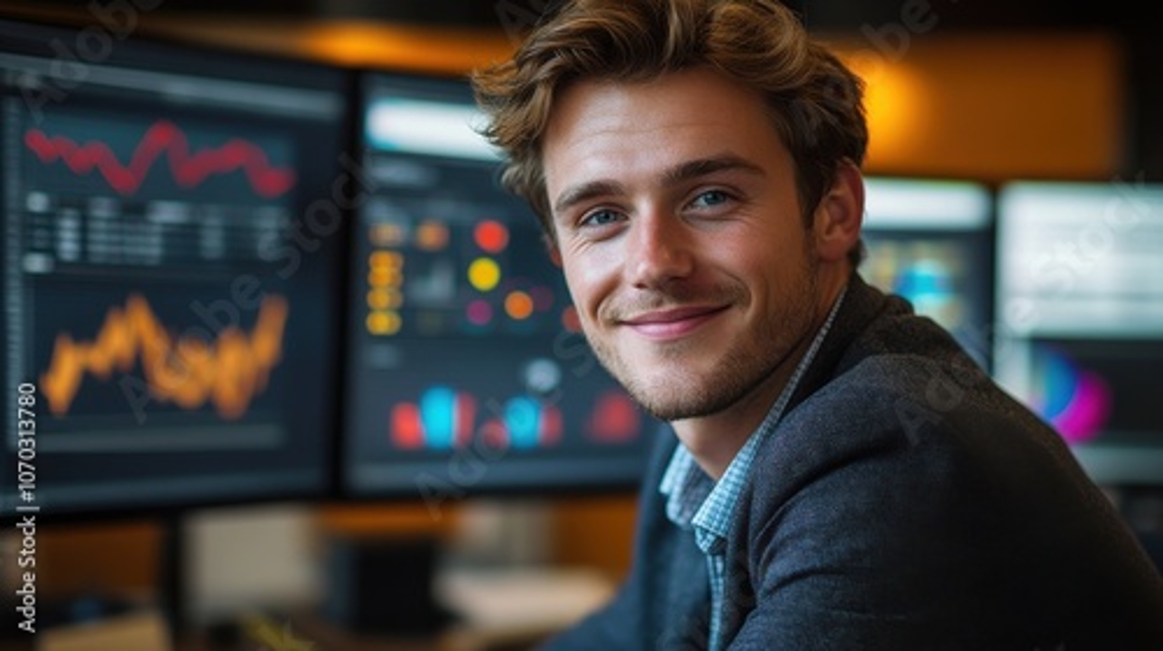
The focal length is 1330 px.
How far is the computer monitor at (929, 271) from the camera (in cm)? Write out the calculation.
Endpoints: (981, 184), (982, 368)
Real span: about 24.3 cm
Apparent span = sqrt((982 - 981)^2 + (368 - 184)^2) = 184 px
Distance from the camera = focal length * real span / apparent span = 1330 * 24.3 / 184 = 175.6 cm
